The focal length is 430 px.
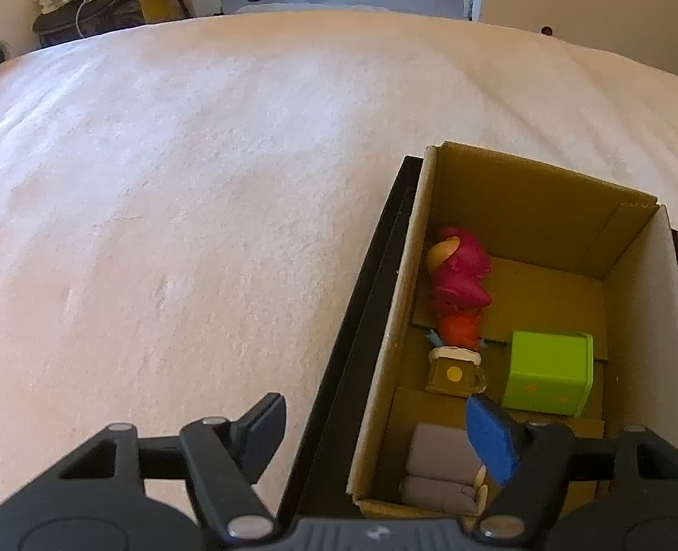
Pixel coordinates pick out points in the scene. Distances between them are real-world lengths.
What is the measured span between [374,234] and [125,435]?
23.5 centimetres

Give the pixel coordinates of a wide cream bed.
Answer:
[151,203]

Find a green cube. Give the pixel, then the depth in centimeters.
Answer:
(549, 373), 20.3 centimeters

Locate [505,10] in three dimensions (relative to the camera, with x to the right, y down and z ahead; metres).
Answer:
(0.557, -0.943, 1.213)

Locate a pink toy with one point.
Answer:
(460, 272)

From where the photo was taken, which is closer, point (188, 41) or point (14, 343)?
point (14, 343)

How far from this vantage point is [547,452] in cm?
7.8

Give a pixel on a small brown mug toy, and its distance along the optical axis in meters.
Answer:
(454, 373), 0.234 meters

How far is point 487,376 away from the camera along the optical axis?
0.24 m

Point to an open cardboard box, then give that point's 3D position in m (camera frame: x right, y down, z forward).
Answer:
(532, 203), at (0.119, -0.046, 0.243)

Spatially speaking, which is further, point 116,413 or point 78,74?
point 78,74

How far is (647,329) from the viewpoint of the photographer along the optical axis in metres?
0.20

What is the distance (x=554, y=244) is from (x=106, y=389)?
0.33m

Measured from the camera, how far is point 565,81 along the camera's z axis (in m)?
0.45

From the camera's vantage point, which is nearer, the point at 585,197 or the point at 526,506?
the point at 526,506

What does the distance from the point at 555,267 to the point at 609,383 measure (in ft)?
0.30

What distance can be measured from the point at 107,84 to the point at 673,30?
170.1cm

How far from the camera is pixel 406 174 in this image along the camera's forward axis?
331 millimetres

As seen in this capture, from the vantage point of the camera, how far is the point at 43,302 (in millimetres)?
316

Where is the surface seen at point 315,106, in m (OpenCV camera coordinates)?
(-0.027, -0.180, 0.432)

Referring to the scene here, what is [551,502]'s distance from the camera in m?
0.06

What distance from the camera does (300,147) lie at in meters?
0.39
